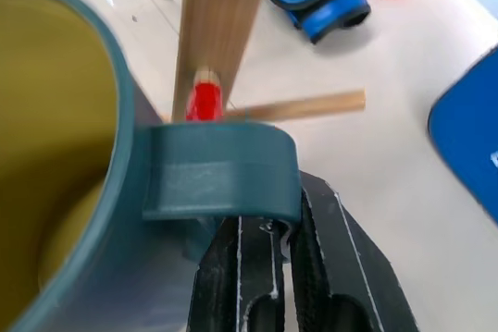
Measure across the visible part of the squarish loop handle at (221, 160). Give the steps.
Actual size ≈ 1.7 cm
Edges: (221, 216), (222, 123)
Size in the image = √((222 − 221)² + (216 − 123)²) = 93 px
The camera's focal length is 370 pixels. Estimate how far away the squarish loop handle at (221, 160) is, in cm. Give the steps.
Distance from the camera = focal length × actual size / size in the image = 370 × 1.7 / 93 = 6.8 cm
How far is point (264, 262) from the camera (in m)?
0.063
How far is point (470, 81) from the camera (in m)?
0.263
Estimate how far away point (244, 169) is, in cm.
6.7
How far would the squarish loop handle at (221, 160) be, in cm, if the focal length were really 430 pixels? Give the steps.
Distance from the camera = focal length × actual size / size in the image = 430 × 1.7 / 93 = 7.9 cm
